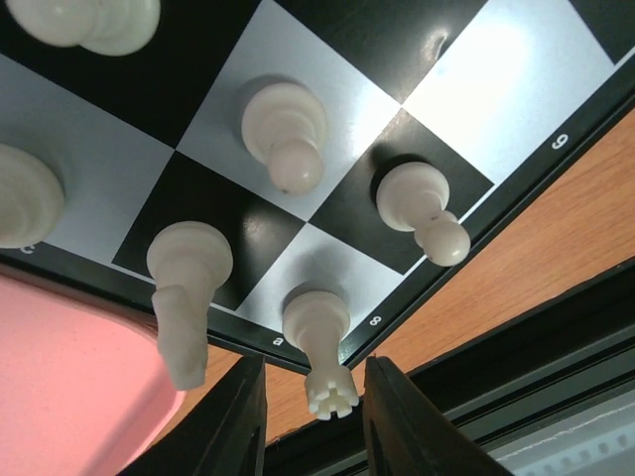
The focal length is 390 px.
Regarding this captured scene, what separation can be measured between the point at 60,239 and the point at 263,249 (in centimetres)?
4.3

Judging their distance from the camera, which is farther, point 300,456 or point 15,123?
point 300,456

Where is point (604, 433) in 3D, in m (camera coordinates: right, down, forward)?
(0.161, 0.107, 0.212)

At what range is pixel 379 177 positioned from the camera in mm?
84

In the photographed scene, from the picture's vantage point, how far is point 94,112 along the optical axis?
2.67 inches

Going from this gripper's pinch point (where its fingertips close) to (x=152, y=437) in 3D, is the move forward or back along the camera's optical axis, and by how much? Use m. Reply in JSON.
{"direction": "forward", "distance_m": 0.034}

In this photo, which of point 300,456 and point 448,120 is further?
point 300,456

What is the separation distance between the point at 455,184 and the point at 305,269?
40mm

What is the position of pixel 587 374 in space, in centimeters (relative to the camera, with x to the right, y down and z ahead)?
(12.8, 6.3, 17.9)

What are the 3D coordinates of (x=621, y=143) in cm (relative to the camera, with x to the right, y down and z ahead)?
(8.7, -2.8, 10.9)

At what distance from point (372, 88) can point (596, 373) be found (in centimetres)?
18.6

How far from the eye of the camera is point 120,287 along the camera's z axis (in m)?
0.090

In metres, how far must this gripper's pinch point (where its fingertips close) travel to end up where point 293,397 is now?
0.064

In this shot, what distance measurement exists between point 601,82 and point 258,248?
0.081 meters

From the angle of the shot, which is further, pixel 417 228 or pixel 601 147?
pixel 601 147

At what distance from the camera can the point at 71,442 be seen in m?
0.143

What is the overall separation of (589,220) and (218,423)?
12.7 centimetres

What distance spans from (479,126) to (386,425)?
63 mm

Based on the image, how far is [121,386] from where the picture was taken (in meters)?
0.129

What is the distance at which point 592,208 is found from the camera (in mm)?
121

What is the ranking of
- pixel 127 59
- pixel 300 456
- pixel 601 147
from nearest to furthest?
1. pixel 127 59
2. pixel 601 147
3. pixel 300 456

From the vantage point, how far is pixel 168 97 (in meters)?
0.068

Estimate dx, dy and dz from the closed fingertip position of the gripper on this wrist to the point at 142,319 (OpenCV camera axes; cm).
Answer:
(-4.4, -1.4, 0.2)

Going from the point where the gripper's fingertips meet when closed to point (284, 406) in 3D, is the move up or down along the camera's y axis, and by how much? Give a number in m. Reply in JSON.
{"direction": "down", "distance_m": 0.032}

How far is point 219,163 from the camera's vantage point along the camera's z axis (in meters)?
0.077

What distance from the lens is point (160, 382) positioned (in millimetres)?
127

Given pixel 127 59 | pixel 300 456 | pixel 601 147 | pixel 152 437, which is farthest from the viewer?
pixel 300 456
